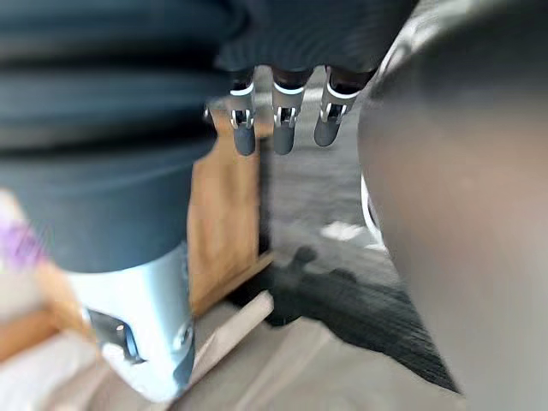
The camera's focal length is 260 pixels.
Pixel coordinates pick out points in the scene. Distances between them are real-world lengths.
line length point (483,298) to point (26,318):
1024 mm.
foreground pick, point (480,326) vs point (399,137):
Point (480,326).
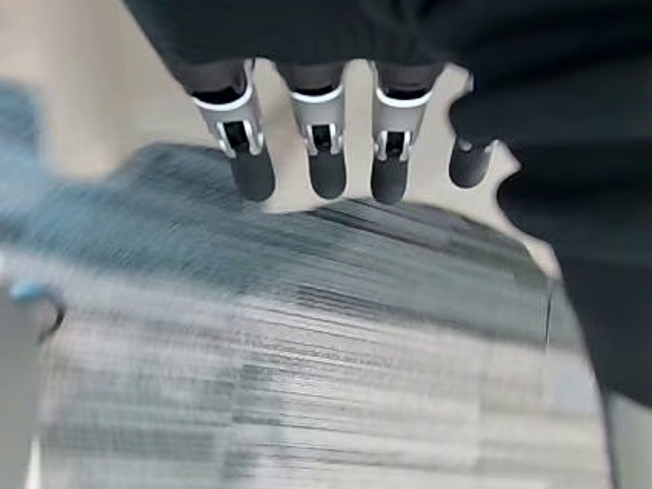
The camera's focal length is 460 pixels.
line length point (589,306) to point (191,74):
93 mm.
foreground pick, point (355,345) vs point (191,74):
Point (191,74).
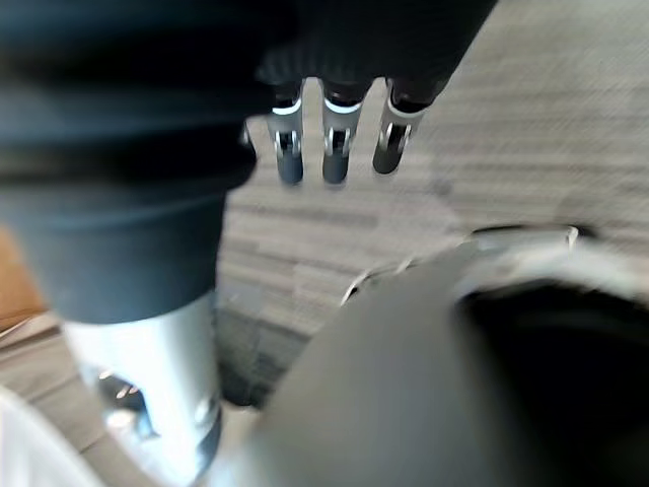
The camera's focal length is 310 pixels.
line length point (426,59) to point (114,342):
91 mm.
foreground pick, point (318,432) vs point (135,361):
Point (135,361).
